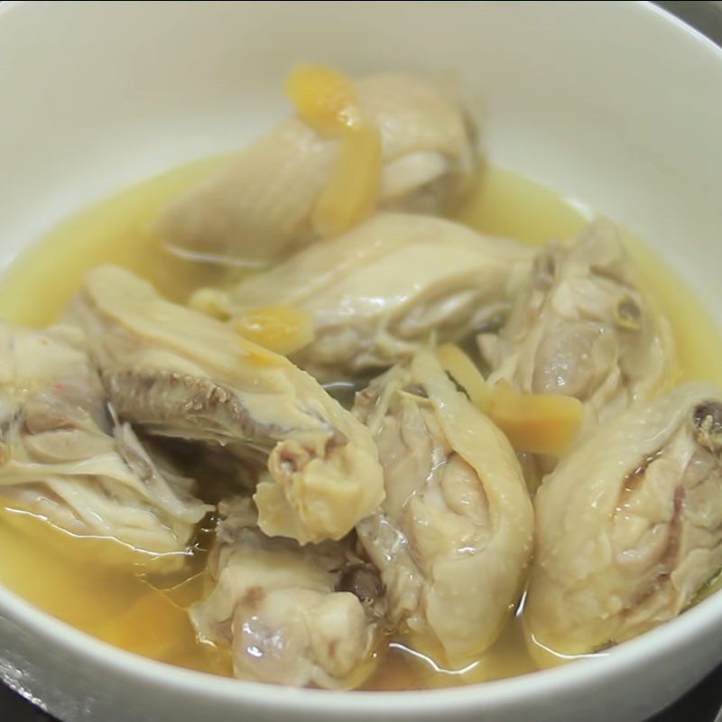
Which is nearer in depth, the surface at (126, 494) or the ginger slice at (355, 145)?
surface at (126, 494)
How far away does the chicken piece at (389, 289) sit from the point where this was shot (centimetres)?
31.5
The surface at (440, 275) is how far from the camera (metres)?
0.317
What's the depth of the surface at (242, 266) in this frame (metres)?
0.351
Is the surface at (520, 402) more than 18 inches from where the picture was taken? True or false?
false
